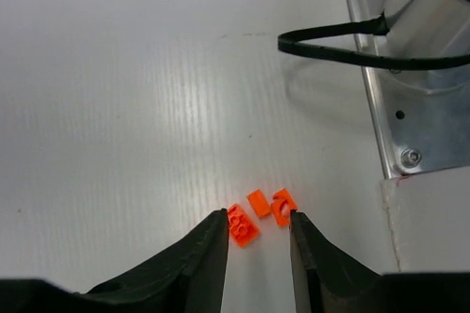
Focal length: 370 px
Moving straight along its axis, the tool tip reaches the level of the small orange lego brick at (244, 231) after 4.1 cm.
The lateral shift required before the jaws line up with the small orange lego brick at (244, 231) is 1.2 cm left.
